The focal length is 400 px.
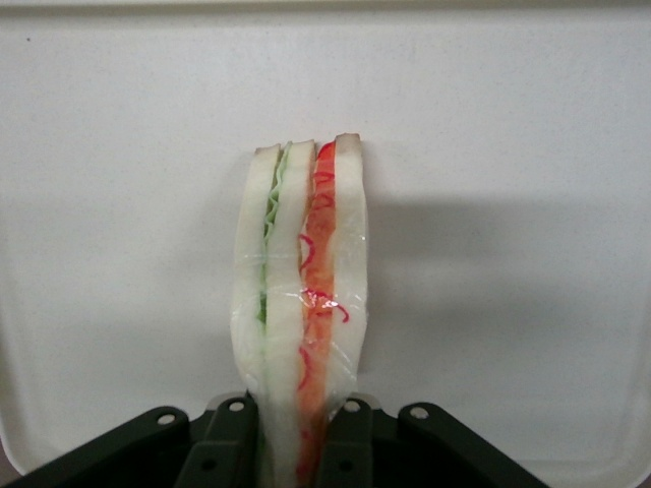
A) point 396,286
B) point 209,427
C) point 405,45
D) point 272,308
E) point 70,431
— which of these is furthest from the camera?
point 70,431

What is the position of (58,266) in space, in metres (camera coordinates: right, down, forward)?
(-0.147, 0.010, 0.213)

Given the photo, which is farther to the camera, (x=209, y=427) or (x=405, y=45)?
(x=405, y=45)

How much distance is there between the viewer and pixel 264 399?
12.0cm

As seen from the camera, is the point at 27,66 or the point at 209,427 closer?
the point at 209,427

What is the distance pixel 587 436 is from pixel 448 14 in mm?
244

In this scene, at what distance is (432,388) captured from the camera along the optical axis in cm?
22.6

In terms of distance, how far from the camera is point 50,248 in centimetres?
21.1

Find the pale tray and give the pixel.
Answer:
(529,153)

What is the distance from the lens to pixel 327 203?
15.3 cm

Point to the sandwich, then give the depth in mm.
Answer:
(298, 305), 128 mm

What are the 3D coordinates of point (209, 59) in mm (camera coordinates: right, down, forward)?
(-56, -89, 184)

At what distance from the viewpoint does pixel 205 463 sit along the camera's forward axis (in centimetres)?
8.7

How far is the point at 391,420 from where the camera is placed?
11.7 centimetres

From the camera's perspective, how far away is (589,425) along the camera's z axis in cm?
23.0

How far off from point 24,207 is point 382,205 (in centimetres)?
18.7

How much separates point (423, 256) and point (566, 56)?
4.43 inches

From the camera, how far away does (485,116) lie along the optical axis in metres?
0.19

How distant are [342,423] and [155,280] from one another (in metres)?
0.15
